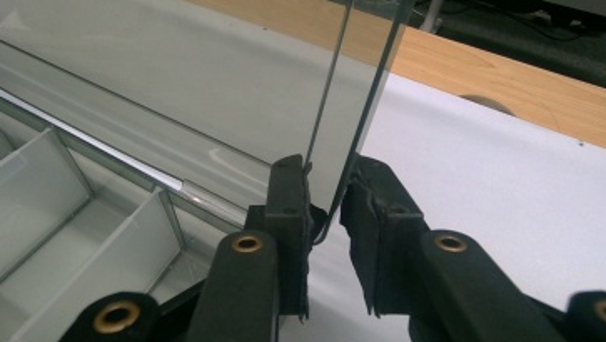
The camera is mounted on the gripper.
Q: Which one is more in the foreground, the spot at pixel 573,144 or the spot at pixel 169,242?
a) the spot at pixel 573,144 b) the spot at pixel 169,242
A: b) the spot at pixel 169,242
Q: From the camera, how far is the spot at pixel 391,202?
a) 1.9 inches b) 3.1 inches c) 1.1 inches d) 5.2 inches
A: b) 3.1 inches
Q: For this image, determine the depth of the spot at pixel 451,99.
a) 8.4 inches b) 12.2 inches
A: a) 8.4 inches
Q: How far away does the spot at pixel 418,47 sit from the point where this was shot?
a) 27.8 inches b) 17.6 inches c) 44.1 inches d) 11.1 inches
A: d) 11.1 inches
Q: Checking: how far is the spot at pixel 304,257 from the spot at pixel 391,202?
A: 0.9 inches
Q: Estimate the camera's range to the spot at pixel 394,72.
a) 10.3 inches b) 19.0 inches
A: a) 10.3 inches
